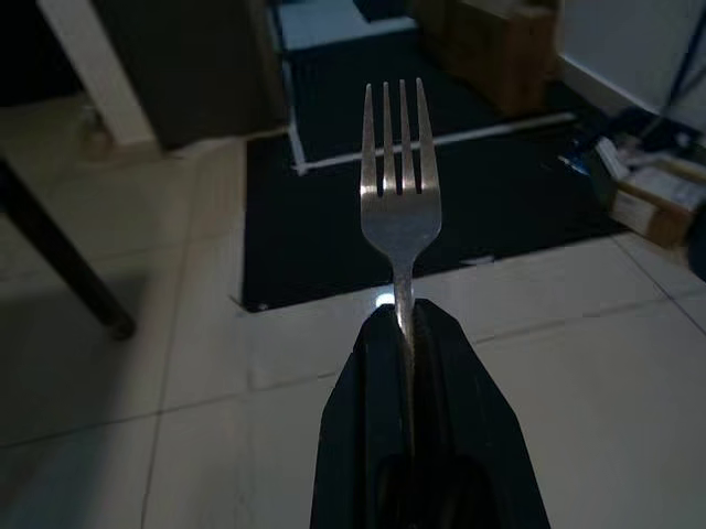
What is the direct line distance between the fork at pixel x=400, y=205 and the spot at x=663, y=185?
117.6 cm.
What is the depth value of the spot at x=83, y=486?
85.4 cm.
How far back from the fork at pixel x=400, y=205 is the spot at x=613, y=339 along the optical axis?
78.7 cm.
